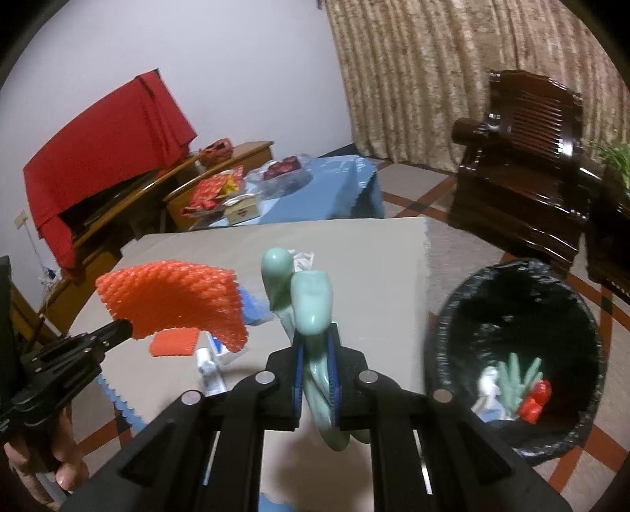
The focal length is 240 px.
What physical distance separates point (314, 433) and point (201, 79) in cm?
212.4

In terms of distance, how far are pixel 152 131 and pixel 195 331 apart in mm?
1338

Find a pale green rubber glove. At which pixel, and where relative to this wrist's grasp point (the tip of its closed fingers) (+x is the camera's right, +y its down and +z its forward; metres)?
(310, 307), offset (-0.003, -0.019, -0.020)

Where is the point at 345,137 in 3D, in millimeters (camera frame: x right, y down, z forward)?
(341, -1471, 2418)

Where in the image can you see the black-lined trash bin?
(516, 354)

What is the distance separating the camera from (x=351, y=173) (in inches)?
36.82

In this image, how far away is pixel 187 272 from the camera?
0.515ft

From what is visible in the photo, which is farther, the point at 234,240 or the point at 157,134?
the point at 157,134

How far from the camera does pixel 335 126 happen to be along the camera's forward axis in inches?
88.93

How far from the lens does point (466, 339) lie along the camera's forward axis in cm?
36.5

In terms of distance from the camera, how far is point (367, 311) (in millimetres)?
405

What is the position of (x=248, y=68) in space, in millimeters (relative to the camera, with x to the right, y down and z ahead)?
(-558, -1659, 1440)

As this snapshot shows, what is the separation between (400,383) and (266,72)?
7.568ft

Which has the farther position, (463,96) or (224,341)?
(463,96)

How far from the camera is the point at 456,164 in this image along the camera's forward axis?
1.749 metres

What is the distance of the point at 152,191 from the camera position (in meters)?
1.264

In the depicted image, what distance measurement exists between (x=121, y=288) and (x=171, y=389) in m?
0.320

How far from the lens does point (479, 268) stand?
1.001m

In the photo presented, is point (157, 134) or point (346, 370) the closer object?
point (346, 370)
